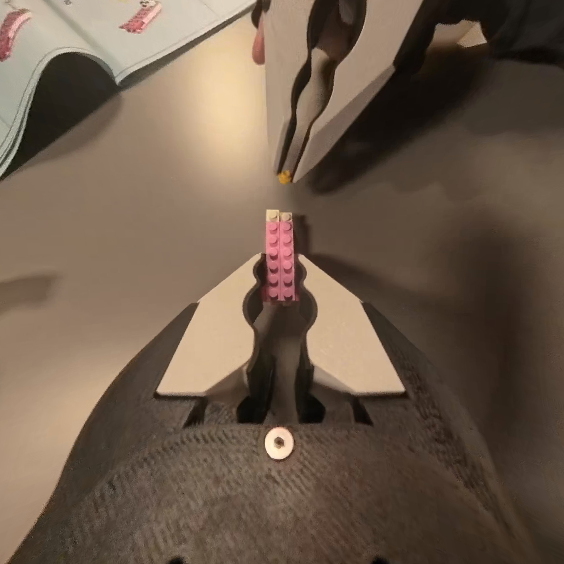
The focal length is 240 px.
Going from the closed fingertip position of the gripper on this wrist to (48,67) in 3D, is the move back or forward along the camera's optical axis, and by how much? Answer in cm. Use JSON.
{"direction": "forward", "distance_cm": 3.3}

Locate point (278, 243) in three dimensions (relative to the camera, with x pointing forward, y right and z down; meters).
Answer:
(0.141, -0.002, -0.023)

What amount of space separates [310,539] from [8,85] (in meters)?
0.28

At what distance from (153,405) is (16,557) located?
28 mm

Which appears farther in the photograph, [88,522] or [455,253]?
[455,253]

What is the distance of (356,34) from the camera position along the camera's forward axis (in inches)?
4.29

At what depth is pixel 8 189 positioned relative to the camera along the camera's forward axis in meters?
0.16

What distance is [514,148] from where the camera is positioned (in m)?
0.17

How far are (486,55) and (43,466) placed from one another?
41.3cm

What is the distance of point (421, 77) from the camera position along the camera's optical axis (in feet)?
0.61

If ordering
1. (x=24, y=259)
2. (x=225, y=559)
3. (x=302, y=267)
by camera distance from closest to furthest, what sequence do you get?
1. (x=225, y=559)
2. (x=302, y=267)
3. (x=24, y=259)

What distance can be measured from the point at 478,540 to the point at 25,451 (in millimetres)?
200

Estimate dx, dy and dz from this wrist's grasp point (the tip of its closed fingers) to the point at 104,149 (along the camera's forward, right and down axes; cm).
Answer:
(1.9, -12.9, -8.0)

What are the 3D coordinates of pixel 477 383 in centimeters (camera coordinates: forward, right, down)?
(13.9, 11.5, 5.9)

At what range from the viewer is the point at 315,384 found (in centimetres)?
7.2

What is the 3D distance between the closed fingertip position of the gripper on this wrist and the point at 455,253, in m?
0.11

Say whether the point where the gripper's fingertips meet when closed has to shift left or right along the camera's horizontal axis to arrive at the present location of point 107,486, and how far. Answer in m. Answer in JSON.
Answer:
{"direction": "left", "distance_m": 0.033}

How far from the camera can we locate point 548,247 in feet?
0.52

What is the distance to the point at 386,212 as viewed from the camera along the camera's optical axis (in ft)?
0.53

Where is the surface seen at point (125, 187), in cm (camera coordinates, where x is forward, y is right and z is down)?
(16.4, -10.8, -6.6)

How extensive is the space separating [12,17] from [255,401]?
0.969ft

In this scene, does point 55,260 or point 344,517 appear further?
point 55,260

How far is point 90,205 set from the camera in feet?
0.53

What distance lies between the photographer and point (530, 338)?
0.14 metres

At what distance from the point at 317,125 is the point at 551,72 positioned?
23.1 cm

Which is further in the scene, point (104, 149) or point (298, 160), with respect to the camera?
point (104, 149)

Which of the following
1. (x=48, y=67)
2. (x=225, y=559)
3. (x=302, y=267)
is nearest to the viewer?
(x=225, y=559)
